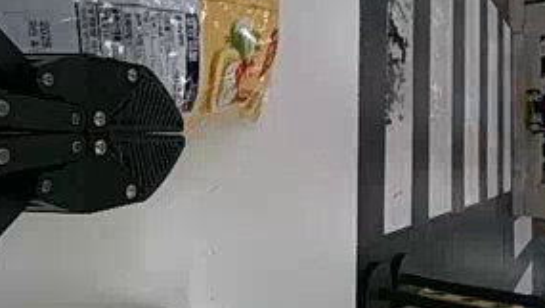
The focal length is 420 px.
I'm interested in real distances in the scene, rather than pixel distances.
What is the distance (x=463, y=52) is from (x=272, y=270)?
12.185 feet

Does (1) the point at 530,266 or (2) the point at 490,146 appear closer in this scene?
(2) the point at 490,146

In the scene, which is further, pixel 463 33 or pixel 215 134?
pixel 463 33

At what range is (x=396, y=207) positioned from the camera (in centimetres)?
244.1

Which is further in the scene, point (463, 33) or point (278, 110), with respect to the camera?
point (463, 33)

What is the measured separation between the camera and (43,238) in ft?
0.778

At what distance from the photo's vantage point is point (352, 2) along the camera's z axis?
19.56 inches

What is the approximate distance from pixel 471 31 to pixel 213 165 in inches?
160.14

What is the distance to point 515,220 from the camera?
5.690 m

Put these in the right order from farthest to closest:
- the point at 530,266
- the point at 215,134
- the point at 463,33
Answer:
the point at 530,266, the point at 463,33, the point at 215,134

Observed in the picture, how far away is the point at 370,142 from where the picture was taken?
214.9 cm

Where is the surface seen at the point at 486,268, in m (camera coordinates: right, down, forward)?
(2.283, 1.227, 4.283)

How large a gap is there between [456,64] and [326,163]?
335.1 centimetres

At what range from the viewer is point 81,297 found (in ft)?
0.833

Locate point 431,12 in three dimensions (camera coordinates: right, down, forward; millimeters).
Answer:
(1150, -1026, 2857)

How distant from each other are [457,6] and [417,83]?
48.36 inches

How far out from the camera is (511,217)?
213.20 inches

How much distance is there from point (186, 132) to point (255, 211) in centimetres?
10.0

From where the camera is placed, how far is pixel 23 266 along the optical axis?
0.755ft

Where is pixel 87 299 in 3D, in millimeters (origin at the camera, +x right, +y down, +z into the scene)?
(-107, 84, 257)

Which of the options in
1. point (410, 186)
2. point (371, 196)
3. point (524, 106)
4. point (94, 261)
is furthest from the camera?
point (524, 106)

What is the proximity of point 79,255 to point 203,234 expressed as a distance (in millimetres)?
92

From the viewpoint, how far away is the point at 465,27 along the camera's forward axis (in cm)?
359.3
